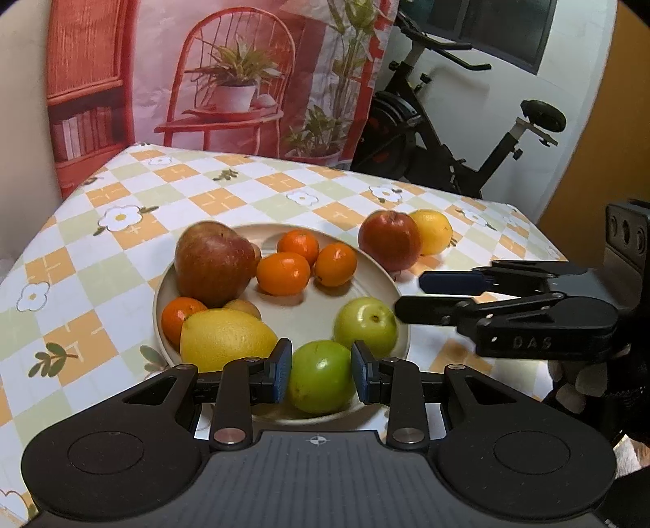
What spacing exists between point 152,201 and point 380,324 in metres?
0.30

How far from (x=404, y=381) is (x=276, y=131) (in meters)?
1.04

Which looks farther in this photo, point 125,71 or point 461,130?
point 461,130

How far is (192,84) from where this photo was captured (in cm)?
63.4

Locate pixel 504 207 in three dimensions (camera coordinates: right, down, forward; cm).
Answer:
(44.3, -16.0, 61.7)

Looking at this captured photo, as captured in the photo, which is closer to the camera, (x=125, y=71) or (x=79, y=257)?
(x=79, y=257)

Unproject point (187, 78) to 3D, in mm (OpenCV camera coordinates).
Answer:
(-338, -506, 608)

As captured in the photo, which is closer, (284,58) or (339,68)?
(284,58)

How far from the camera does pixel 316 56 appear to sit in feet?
2.80

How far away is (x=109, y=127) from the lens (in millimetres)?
524

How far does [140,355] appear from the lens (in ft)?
0.61

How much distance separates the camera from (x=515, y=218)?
22.59 inches

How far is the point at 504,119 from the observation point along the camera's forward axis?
3.718ft

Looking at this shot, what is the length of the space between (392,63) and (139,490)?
1.55 metres

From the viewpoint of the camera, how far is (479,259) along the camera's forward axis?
0.39 meters

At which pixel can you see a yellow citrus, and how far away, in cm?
[435, 232], 32.6 cm

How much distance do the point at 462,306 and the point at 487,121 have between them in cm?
150.3

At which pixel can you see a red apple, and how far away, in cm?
[389, 241], 29.4 cm

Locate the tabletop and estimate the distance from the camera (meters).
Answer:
(228, 191), 0.381 meters

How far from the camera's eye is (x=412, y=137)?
1.25m
